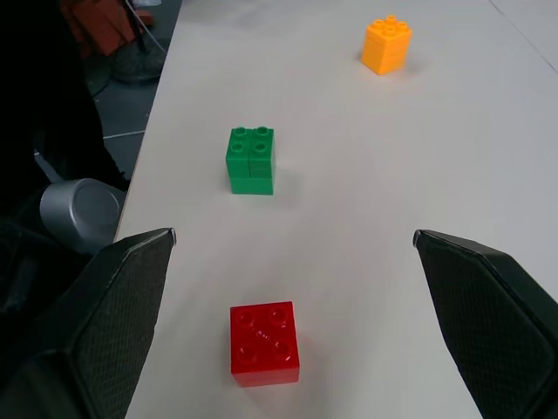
Operator: Relative to the camera, is the spot at column 260, row 167 farther off than the red cube? Yes or no? Write "none" for anything that's not in the picture.
Robot: Yes.
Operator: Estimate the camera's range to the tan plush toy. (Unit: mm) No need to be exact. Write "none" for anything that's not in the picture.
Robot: none
